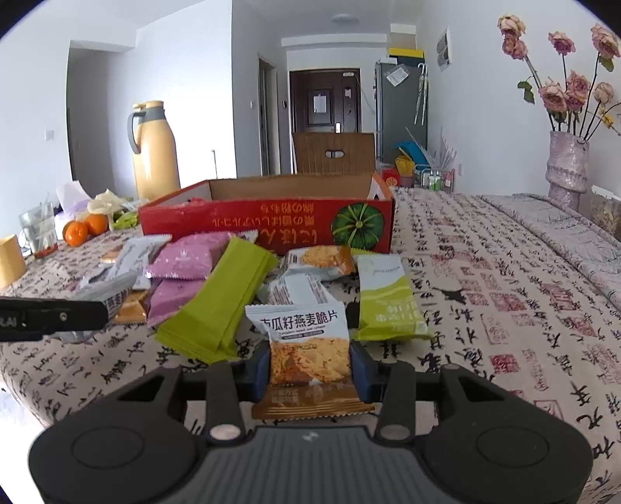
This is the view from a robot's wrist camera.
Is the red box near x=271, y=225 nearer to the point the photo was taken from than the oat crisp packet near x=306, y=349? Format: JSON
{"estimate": false}

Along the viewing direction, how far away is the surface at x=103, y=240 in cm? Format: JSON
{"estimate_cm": 45.2}

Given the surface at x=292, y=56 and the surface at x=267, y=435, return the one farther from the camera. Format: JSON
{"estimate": "surface at x=292, y=56"}

